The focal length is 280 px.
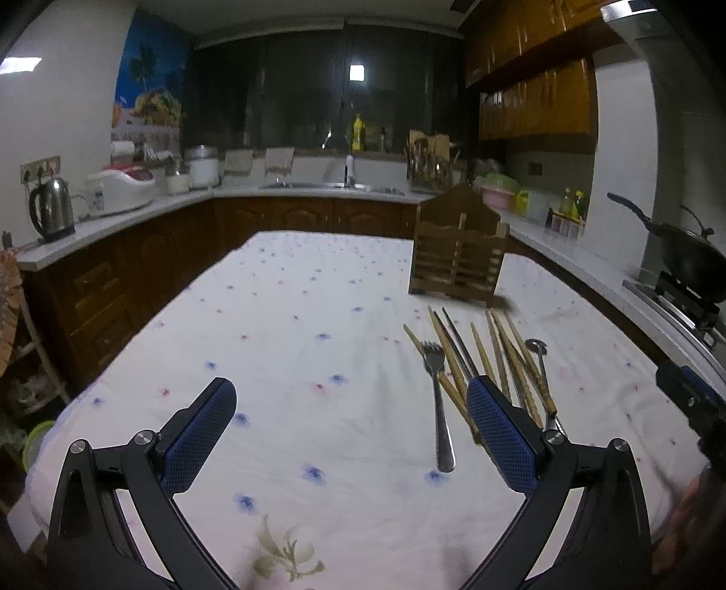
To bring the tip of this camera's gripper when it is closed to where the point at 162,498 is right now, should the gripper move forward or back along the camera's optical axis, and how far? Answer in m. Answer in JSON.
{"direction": "back", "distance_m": 0.090}

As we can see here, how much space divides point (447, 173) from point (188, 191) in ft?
5.30

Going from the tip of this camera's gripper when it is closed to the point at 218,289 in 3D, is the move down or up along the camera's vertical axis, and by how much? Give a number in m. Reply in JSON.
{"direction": "up", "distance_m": 0.048}

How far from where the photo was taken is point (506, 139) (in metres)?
1.34

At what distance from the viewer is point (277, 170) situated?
1.78 metres

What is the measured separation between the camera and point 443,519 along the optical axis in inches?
5.23

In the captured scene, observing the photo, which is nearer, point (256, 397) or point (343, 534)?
point (343, 534)

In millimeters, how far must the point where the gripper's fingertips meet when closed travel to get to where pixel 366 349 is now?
172

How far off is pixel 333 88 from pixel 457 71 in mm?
988

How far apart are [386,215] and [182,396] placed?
1.33 metres

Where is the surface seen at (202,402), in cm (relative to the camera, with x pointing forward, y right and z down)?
(8.4, -5.2, 3.6)

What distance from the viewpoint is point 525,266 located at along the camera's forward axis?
627 mm

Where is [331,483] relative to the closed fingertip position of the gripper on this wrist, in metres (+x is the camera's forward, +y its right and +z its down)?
(0.028, -0.012, 0.090)

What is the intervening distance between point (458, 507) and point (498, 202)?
1813mm

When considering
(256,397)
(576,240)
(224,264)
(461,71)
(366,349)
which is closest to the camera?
(256,397)

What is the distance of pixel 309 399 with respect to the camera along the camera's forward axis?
0.751ft

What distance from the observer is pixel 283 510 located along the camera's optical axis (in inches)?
5.37

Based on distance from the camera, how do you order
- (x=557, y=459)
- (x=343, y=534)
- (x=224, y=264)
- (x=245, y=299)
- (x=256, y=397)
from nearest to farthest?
(x=557, y=459), (x=343, y=534), (x=256, y=397), (x=245, y=299), (x=224, y=264)

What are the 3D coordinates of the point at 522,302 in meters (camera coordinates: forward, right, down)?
(0.433, 0.308, 0.007)

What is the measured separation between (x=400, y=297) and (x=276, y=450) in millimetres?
297

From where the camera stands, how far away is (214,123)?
1767 millimetres

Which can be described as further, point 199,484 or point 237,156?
point 237,156

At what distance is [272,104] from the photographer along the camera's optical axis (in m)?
1.73

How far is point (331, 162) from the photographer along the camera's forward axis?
1759 millimetres

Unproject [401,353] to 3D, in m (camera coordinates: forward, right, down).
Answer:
(0.297, 0.056, 0.060)

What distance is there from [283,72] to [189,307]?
218.9cm

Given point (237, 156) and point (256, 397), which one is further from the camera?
point (237, 156)
